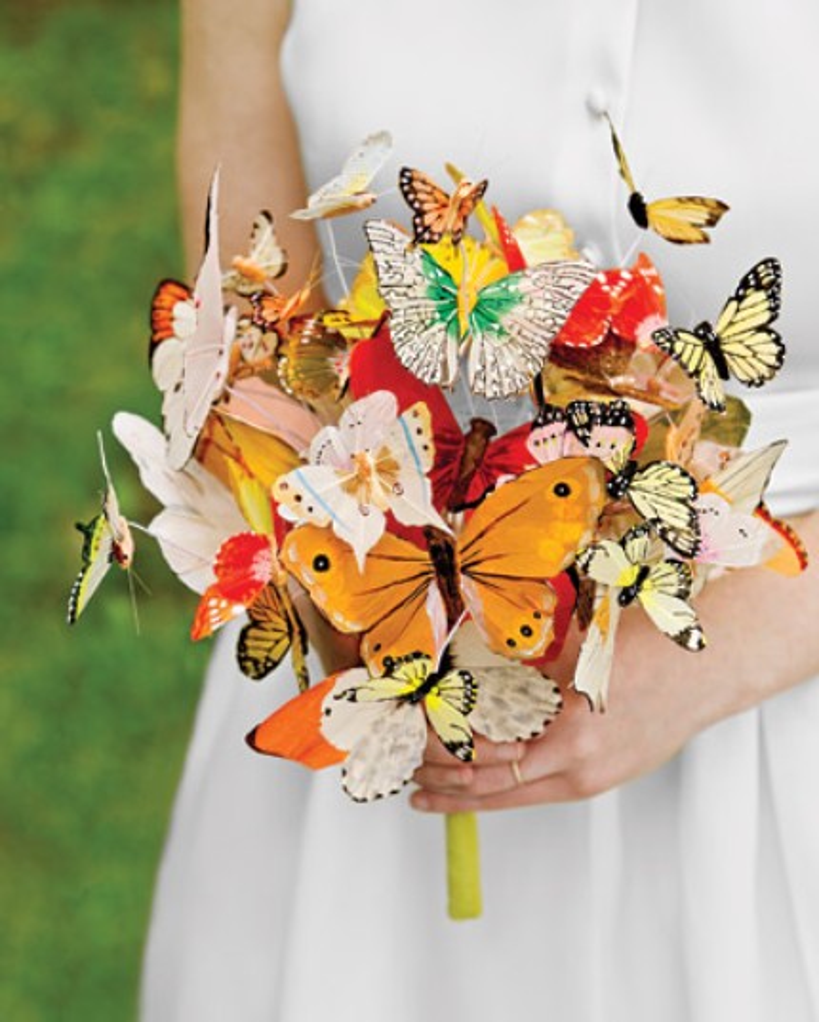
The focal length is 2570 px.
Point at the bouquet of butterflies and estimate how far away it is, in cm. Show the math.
Pixel: (440, 493)
Edge pixels: (75, 585), (778, 368)
Apparent size = √((778 - 75)² + (585 - 368)²) = 736 px
Physical size ≈ 33.6 cm
Distance from the camera = focal length · physical size / apparent size = 2570 · 33.6 / 736 = 117.3 cm
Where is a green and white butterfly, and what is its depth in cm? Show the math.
Pixel: (471, 318)
Edge pixels: (379, 290), (553, 335)
Apparent size = √((553 - 379)² + (335 - 290)²) = 180 px
Physical size ≈ 7.8 cm
Distance from the camera = focal length · physical size / apparent size = 2570 · 7.8 / 180 = 111.4 cm
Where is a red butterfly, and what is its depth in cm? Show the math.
Pixel: (450, 442)
Edge pixels: (355, 347), (498, 480)
Apparent size = √((498 - 355)² + (480 - 347)²) = 195 px
Physical size ≈ 9.0 cm
Distance from the camera = focal length · physical size / apparent size = 2570 · 9.0 / 195 = 118.6 cm
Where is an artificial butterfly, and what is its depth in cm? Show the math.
Pixel: (458, 569)
Edge pixels: (320, 608), (595, 524)
Apparent size = √((595 - 320)² + (608 - 524)²) = 288 px
Physical size ≈ 13.0 cm
Distance from the camera = focal length · physical size / apparent size = 2570 · 13.0 / 288 = 116.0 cm
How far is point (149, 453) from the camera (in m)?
1.233
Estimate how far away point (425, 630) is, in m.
1.167
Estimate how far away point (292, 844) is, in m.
1.551
